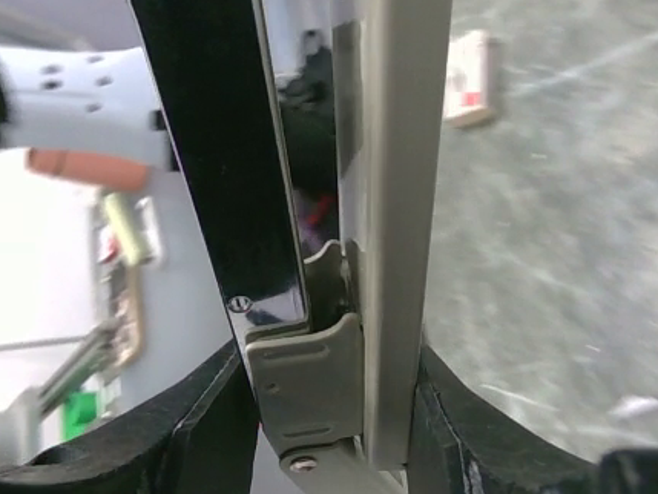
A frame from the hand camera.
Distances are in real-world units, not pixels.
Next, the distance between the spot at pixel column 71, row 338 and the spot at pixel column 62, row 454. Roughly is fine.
Straight line: 2.34m.
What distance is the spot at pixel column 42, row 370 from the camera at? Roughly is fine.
Its depth is about 2.14m.
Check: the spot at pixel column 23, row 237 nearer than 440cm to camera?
Yes
